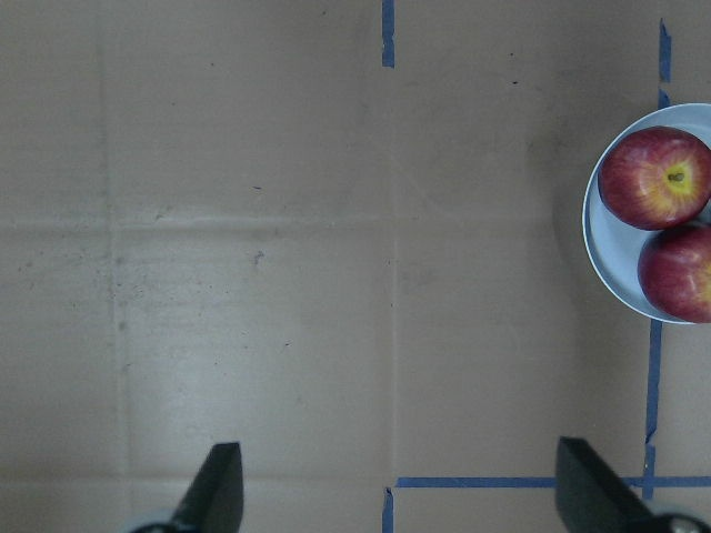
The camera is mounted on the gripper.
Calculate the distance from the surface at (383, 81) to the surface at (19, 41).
0.319 meters.
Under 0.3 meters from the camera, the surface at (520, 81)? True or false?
False.
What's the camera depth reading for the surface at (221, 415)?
0.472 meters.
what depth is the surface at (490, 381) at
0.464 meters.
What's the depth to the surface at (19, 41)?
0.445 meters.
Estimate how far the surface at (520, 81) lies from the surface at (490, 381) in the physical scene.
0.263 meters.
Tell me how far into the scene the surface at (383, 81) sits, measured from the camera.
0.442 meters.
